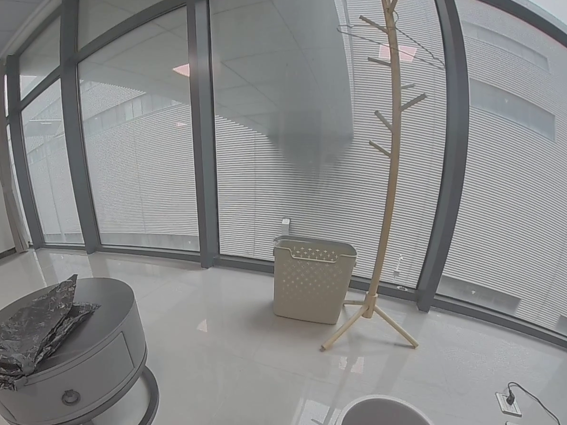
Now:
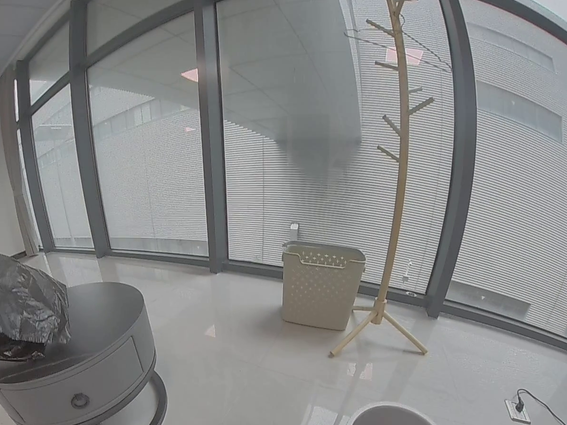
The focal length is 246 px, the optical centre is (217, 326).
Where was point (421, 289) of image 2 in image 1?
[412, 283]
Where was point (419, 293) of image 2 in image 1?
[410, 287]
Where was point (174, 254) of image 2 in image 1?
[165, 250]
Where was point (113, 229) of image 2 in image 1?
[103, 224]
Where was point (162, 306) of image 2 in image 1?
[153, 301]
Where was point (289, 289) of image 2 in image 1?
[280, 284]
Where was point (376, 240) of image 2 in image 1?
[367, 235]
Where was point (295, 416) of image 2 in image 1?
[287, 409]
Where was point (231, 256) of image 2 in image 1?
[223, 251]
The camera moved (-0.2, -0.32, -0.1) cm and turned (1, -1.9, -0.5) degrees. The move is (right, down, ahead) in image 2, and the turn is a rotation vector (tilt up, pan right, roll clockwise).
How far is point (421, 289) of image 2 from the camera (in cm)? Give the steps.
Match in image 1: (412, 283)
Lens distortion: too large to triangulate
Depth by eye ≈ 124.8 cm
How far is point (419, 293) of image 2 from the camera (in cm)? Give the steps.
Match in image 1: (410, 287)
Lens distortion: too large to triangulate
Depth by eye ≈ 126.3 cm
